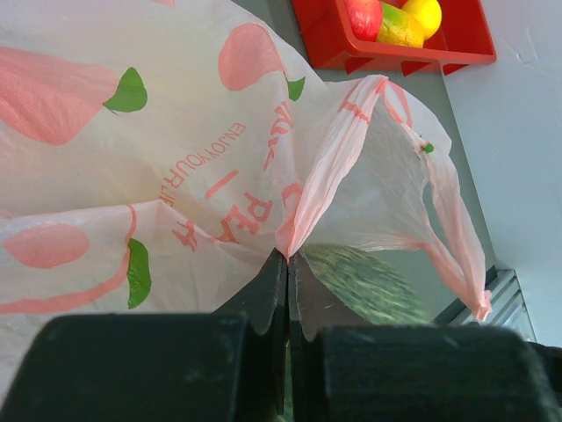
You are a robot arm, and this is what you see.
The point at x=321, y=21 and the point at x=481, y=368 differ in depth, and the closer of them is the point at x=481, y=368.
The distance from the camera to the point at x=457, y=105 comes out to 28 in.
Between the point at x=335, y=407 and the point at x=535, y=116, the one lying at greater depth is the point at x=535, y=116.
